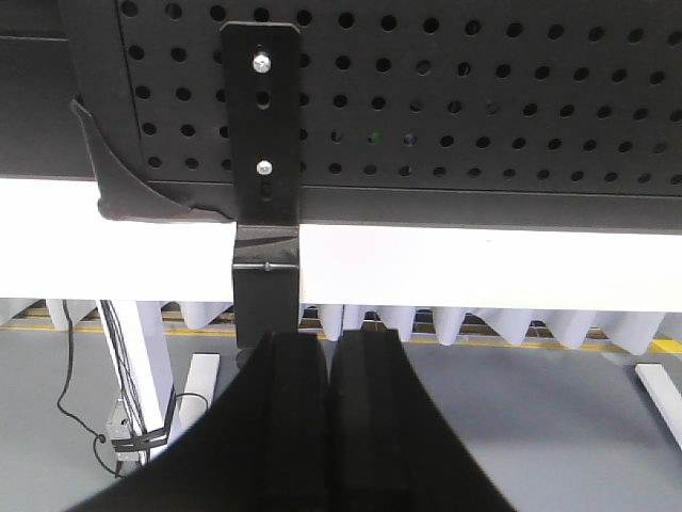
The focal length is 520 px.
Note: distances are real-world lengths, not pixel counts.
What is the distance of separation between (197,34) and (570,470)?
1161 millimetres

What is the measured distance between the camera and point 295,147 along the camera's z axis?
0.778 feet

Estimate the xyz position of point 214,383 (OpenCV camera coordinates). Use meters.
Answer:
(-0.256, 0.342, 1.185)

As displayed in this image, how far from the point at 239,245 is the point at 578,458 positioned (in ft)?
3.651

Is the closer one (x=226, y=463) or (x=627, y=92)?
(x=226, y=463)

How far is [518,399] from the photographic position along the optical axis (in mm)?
1198

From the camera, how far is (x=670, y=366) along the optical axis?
1.310 m

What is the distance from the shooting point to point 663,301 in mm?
265

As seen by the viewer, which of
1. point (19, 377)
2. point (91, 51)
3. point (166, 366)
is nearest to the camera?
point (91, 51)

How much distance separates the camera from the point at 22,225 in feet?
0.870

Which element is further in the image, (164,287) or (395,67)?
(164,287)

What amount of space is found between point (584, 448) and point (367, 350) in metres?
1.221

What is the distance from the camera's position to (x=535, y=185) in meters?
0.259

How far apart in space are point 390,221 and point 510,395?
1083 millimetres

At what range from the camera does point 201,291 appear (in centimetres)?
25.4

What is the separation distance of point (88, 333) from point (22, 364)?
15.0 cm

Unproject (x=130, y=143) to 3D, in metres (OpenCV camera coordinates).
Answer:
(-0.092, -0.041, 0.244)

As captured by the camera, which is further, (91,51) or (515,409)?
(515,409)

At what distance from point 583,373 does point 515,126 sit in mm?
1219

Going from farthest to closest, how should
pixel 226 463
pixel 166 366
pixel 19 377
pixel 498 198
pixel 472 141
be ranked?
pixel 19 377
pixel 166 366
pixel 498 198
pixel 472 141
pixel 226 463

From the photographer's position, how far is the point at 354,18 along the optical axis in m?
0.209

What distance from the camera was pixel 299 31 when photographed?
0.693 ft

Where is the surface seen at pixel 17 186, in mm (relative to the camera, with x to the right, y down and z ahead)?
(-168, -25, 286)
